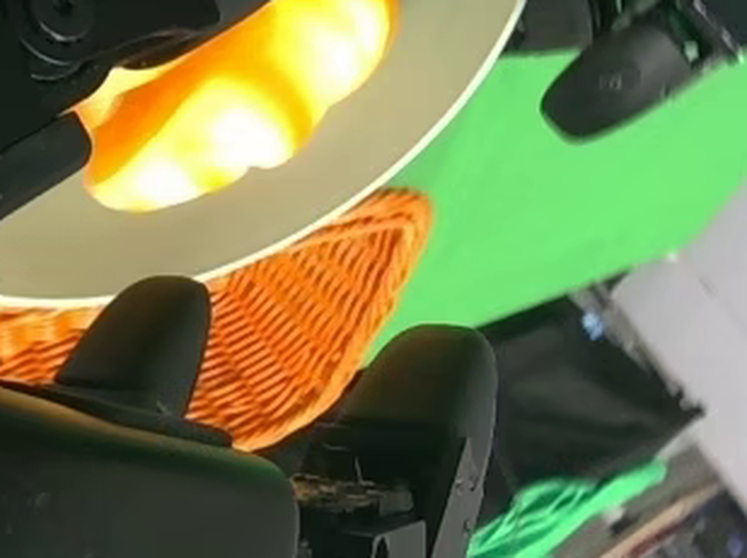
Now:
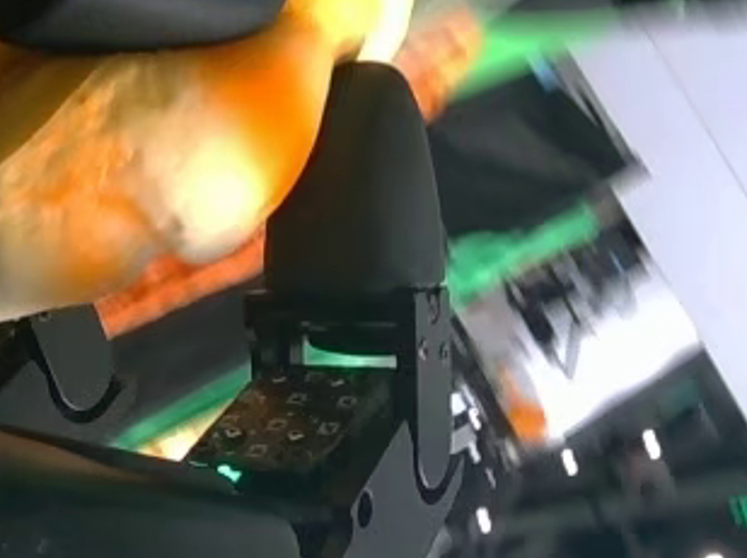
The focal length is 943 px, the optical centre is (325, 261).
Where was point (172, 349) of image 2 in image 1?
out of view
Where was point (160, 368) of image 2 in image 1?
out of view
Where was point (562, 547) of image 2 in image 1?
out of view
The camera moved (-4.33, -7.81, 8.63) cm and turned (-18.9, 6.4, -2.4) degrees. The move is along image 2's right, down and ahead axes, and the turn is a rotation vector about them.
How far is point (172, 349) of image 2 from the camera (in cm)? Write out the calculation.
Same point in image 1: out of view, so can't triangulate
Depth ≈ 92.1 cm
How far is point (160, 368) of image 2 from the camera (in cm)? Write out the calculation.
Same point in image 1: out of view, so can't triangulate
Depth ≈ 91.0 cm
